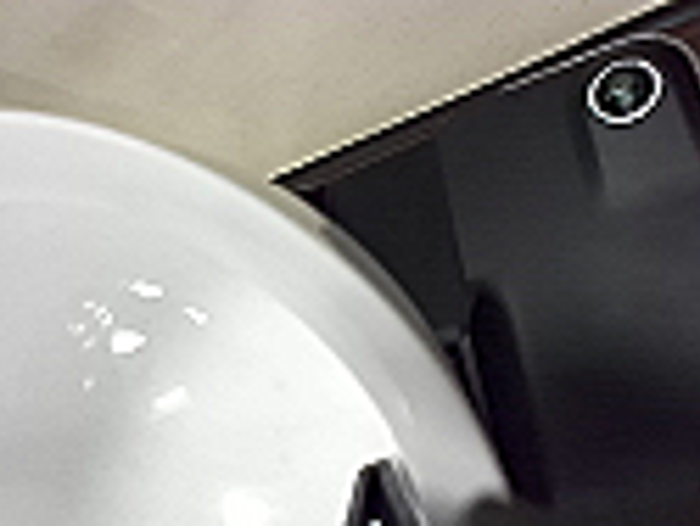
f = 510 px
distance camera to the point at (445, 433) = 11 cm.
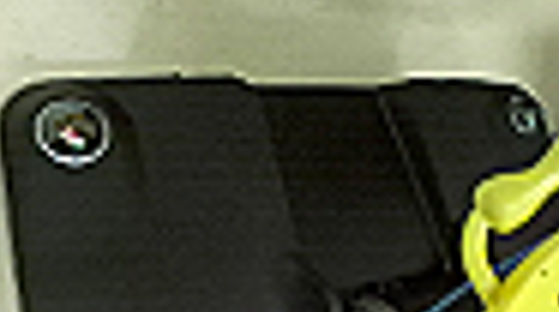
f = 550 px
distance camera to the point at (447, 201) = 59 cm.
